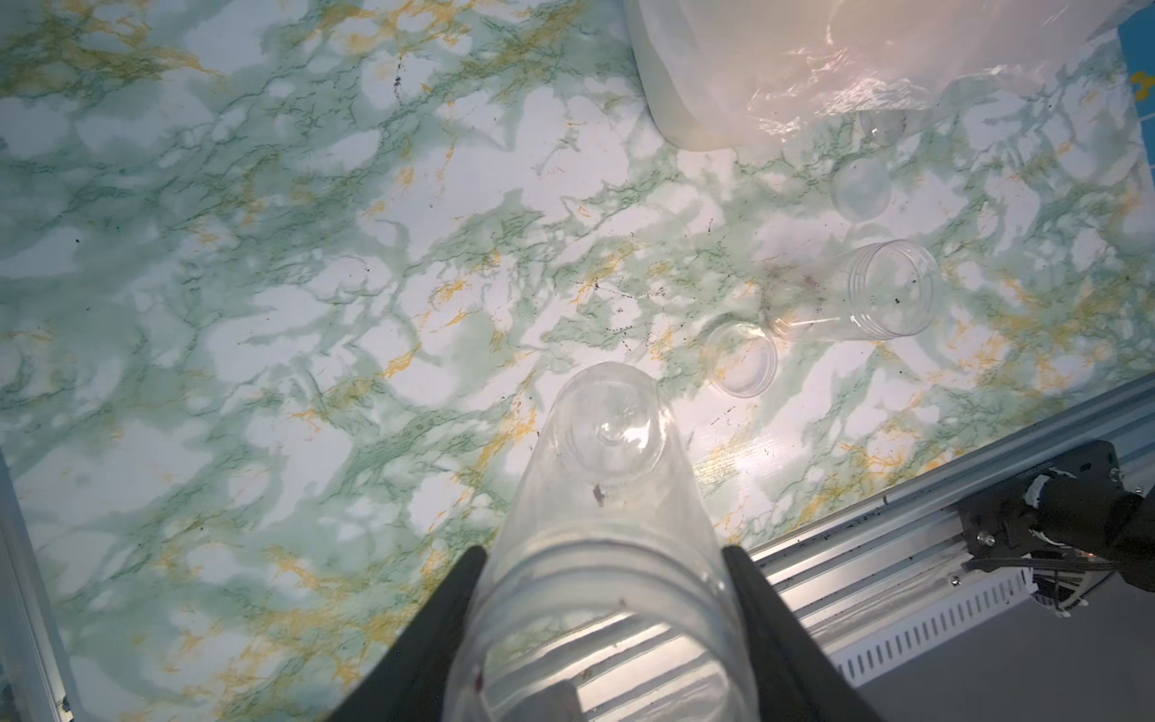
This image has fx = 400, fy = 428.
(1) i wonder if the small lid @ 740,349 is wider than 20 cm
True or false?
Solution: false
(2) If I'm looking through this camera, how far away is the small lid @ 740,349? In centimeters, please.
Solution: ~38 cm
